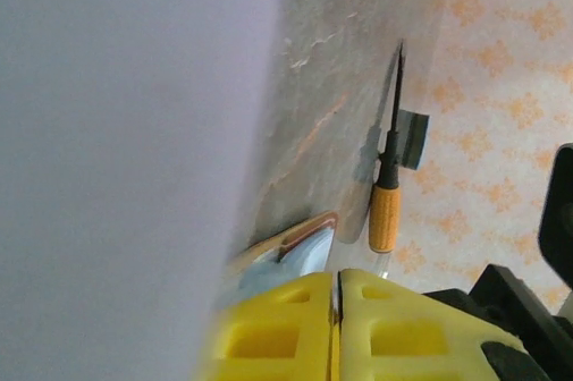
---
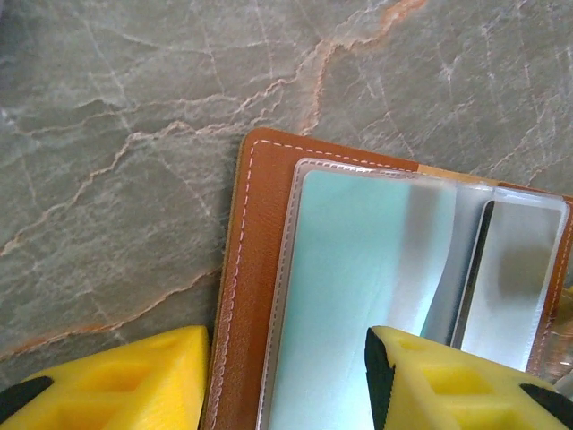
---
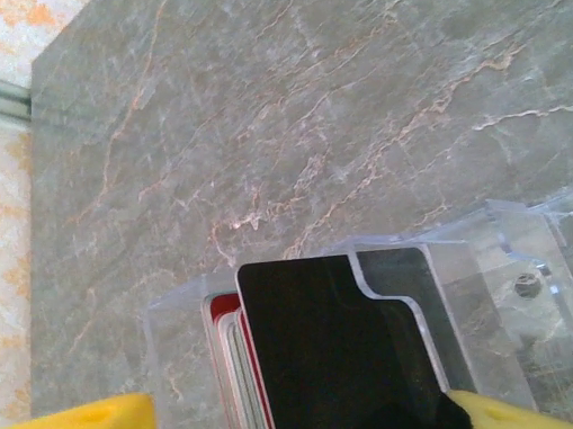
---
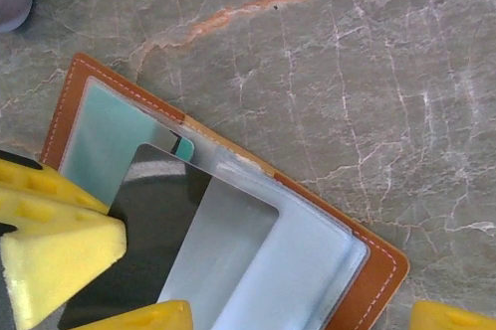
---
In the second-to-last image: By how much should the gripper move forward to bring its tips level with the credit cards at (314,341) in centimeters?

1.4

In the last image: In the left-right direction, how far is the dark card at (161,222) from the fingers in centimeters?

left: 5.1

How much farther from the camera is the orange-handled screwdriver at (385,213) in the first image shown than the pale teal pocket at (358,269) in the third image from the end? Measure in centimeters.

22.4

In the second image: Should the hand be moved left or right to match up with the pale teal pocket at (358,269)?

right

